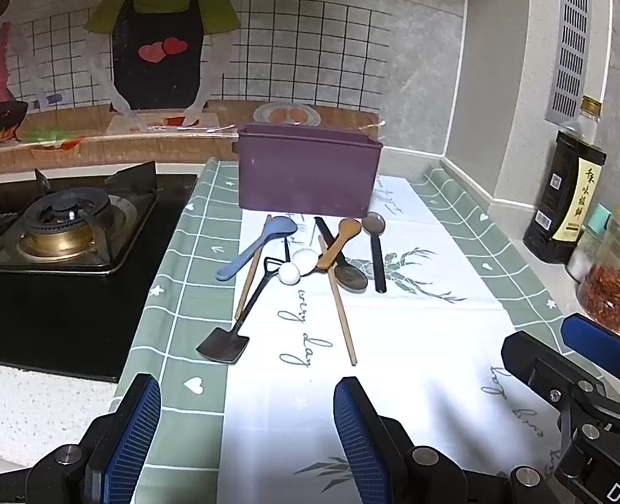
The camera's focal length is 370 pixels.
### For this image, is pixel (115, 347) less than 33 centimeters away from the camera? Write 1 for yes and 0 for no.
1

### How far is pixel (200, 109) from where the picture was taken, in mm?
610 millimeters.

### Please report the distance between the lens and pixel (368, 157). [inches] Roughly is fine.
19 inches.

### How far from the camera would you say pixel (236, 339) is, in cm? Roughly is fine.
30 centimeters.

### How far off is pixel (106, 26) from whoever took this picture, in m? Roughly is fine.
0.49 meters.

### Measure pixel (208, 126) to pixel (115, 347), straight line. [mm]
477 millimeters.

